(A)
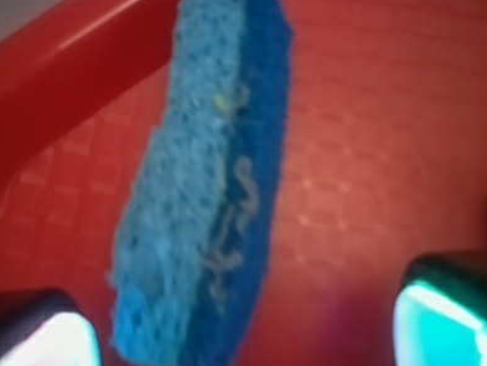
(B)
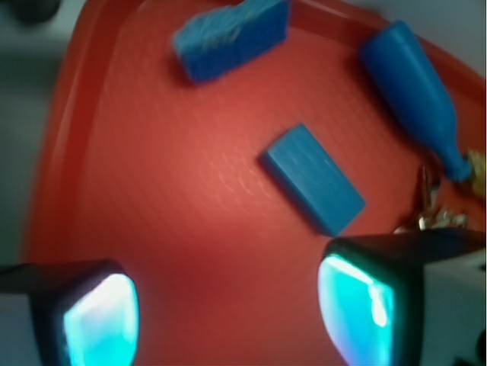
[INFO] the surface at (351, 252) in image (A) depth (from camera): 9.6 cm
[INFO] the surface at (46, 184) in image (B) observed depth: 11.9 cm
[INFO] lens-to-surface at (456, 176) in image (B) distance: 15.9 cm
